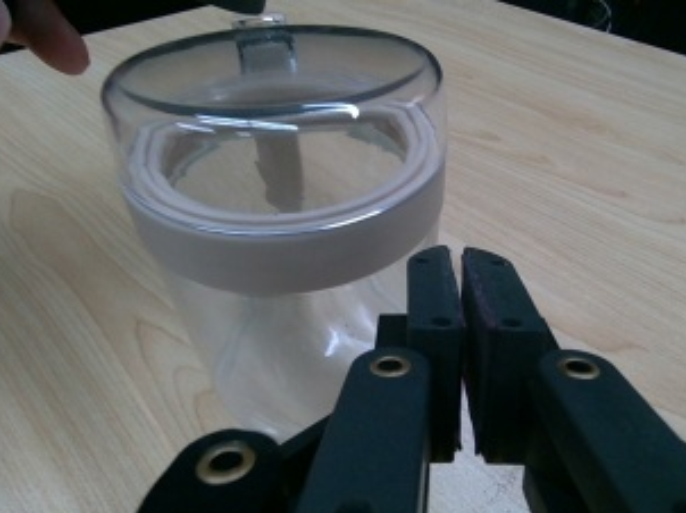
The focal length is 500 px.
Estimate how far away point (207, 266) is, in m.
0.104
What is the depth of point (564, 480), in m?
0.066
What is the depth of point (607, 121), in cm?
33.0
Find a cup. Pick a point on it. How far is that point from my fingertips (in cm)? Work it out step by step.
Where the fingertips would meet: at (454, 301), depth ≈ 11.2 cm
Cup: at (266, 219), depth ≈ 9.9 cm
Forward = object depth - fingertip depth = 9.9 - 11.2 = -1.3 cm
Right of the fingertips ≈ -3.9 cm
Down from the fingertips ≈ -1.7 cm
Total distance = √(forward² + right² + down²) = √((-1.3)² + (-3.9)² + (-1.7)²) = 4.4 cm
